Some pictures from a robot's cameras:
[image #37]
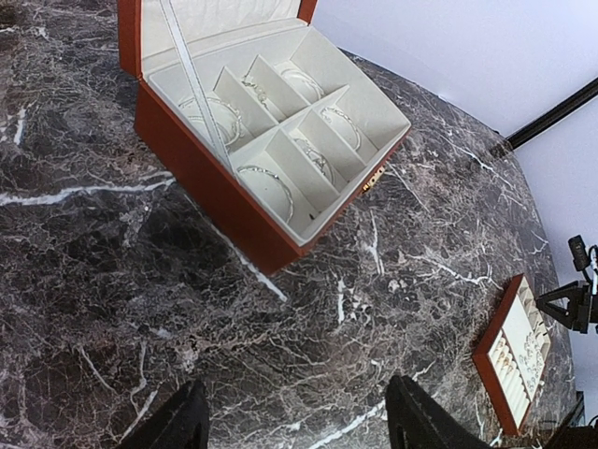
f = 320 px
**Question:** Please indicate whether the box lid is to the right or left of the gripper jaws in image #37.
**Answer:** Left

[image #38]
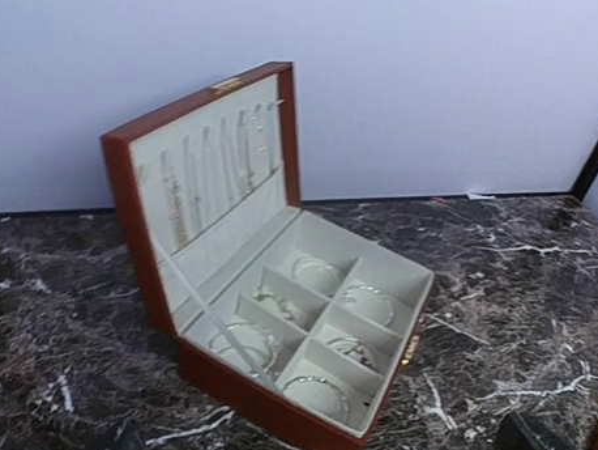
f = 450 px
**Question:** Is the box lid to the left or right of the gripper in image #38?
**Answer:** Left

